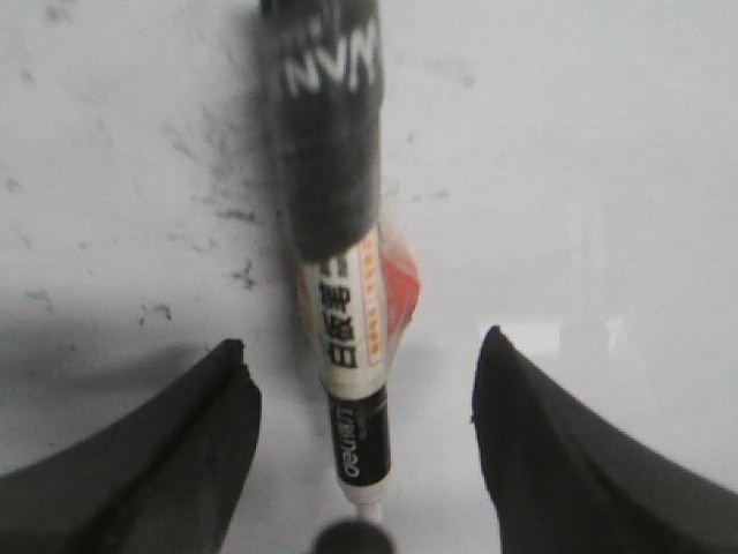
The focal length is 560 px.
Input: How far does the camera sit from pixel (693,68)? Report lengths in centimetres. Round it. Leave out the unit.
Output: 13
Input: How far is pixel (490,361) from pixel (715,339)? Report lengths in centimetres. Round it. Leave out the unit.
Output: 10
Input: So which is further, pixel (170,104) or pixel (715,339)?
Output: pixel (715,339)
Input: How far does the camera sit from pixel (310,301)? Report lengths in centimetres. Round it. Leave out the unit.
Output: 12
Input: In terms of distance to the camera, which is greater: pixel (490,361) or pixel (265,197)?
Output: pixel (265,197)
